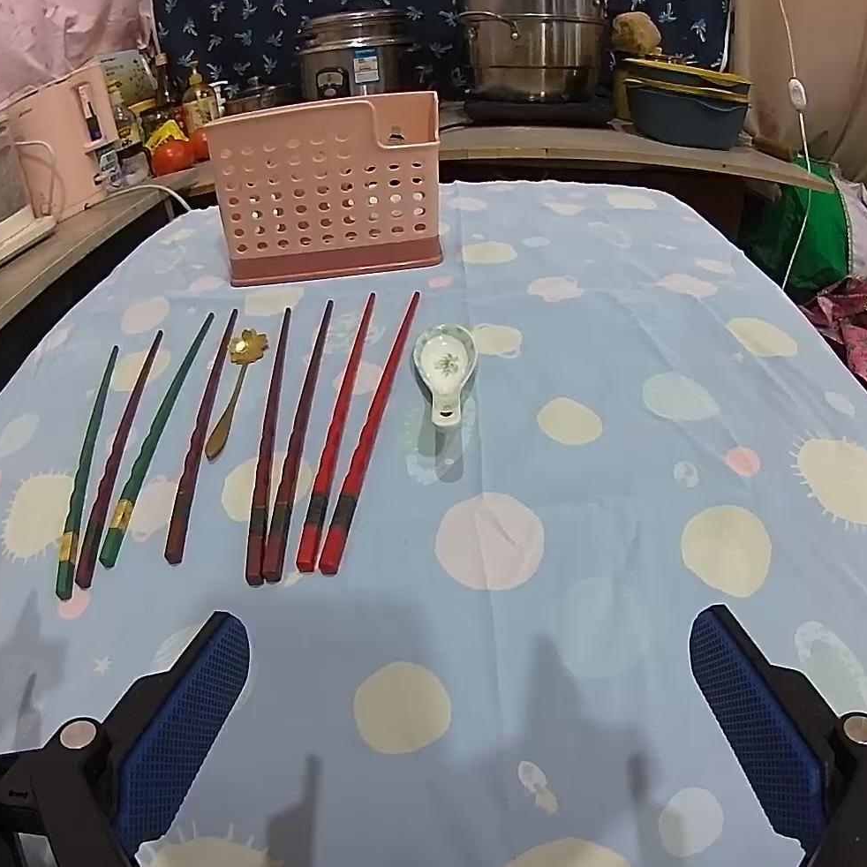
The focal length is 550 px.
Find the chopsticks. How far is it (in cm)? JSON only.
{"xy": [297, 447], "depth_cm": 27.1}
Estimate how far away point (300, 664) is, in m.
0.19
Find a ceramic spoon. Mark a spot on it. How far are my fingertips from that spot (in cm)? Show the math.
Where the fingertips would meet: at (476, 615), depth ≈ 12.9 cm
Ceramic spoon: at (444, 375), depth ≈ 31.2 cm
Forward = object depth − fingertip depth = 31.2 − 12.9 = 18.3 cm
Right of the fingertips ≈ -1.7 cm
Down from the fingertips ≈ -8.8 cm
Straight-line distance = √(forward² + right² + down²) = √(18.3² + (-1.7)² + (-8.8)²) = 20.4 cm
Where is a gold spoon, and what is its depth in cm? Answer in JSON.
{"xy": [232, 393], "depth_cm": 31.1}
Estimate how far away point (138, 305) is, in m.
0.40
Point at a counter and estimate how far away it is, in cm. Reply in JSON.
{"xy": [645, 508], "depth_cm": 23.8}
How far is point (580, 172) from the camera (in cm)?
77.7
